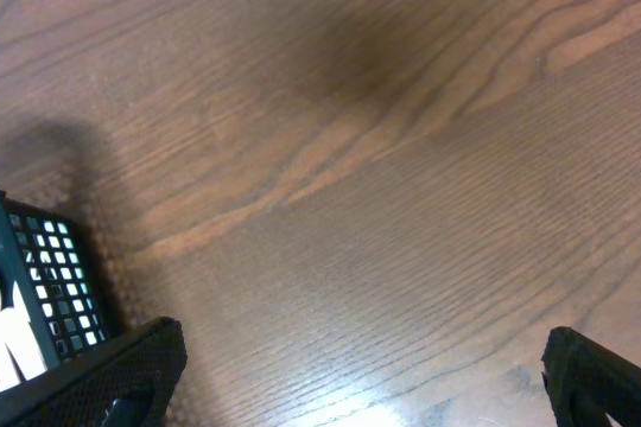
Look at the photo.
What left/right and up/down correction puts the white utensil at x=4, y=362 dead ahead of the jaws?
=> left by 27.1 centimetres; down by 15.3 centimetres
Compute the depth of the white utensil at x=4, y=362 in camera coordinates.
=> roughly 28.9 centimetres
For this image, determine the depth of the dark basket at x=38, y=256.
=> roughly 24.7 centimetres
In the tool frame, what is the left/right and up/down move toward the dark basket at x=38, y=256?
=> left by 21.0 centimetres; down by 5.8 centimetres
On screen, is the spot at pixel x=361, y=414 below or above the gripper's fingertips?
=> below
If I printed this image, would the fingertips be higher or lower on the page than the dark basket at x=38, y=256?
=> lower
